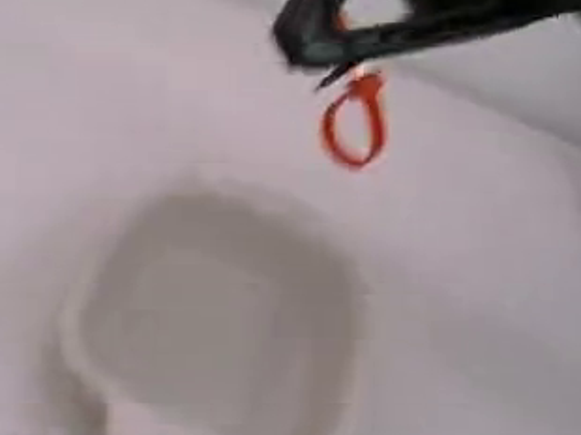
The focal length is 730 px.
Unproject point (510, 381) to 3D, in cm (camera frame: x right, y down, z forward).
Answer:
(13.7, 10.4, 48.2)

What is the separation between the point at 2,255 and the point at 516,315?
36.2cm

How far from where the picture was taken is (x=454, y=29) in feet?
0.75

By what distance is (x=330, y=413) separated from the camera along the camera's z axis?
0.36 m

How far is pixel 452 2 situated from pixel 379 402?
0.24 meters

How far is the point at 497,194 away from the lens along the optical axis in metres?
0.72

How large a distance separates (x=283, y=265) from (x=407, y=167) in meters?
0.27

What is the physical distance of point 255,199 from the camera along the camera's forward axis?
0.45 metres

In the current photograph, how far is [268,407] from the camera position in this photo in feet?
1.23

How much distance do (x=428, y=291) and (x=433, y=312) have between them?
2.2 centimetres

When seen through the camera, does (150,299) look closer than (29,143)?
Yes

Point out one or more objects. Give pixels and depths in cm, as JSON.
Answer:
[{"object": "bowl", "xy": [214, 334], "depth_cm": 40.4}]

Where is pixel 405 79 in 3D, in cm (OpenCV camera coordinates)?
(13.5, -16.5, 91.0)

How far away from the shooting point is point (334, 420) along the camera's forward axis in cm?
34.3

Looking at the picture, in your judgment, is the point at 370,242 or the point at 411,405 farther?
the point at 370,242

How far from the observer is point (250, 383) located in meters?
0.39

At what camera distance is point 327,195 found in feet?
1.94
